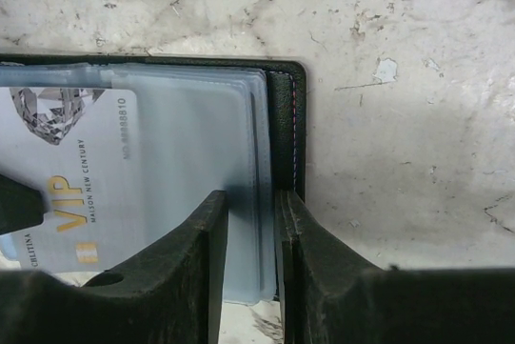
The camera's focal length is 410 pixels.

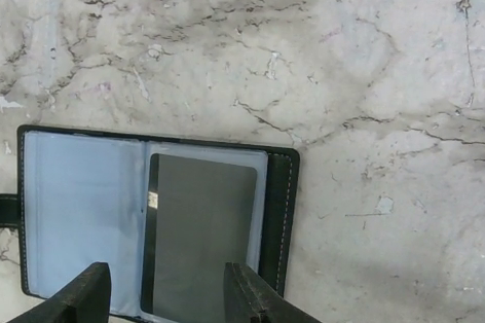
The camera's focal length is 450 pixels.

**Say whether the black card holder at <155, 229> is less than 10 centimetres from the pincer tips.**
Yep.

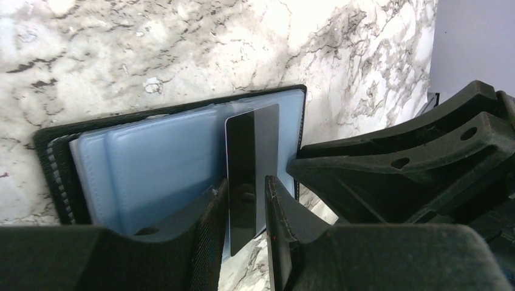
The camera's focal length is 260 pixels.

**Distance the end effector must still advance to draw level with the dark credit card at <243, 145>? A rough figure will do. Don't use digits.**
Two centimetres.

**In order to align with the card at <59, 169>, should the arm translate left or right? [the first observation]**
Left.

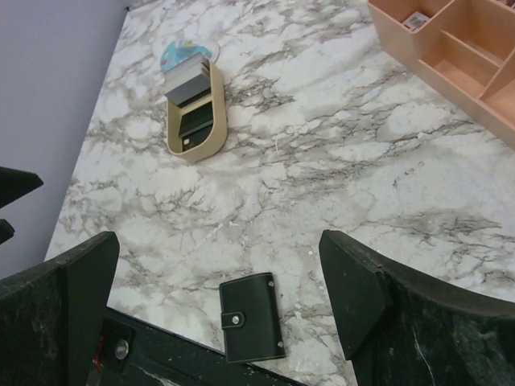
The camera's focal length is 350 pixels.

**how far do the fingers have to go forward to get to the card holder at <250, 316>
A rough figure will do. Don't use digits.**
Eight centimetres.

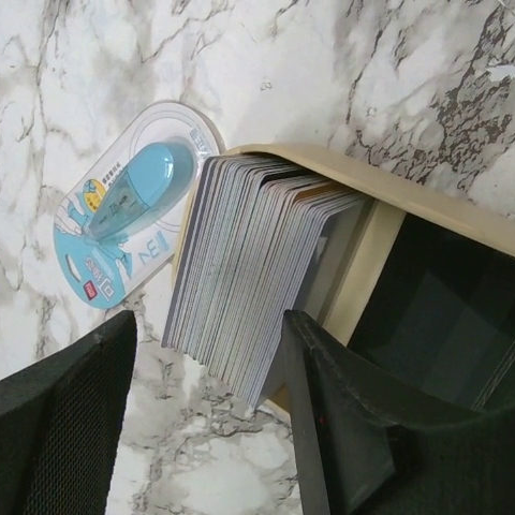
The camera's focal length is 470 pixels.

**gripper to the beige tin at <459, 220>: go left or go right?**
Right.

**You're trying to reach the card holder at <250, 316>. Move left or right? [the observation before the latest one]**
Right.

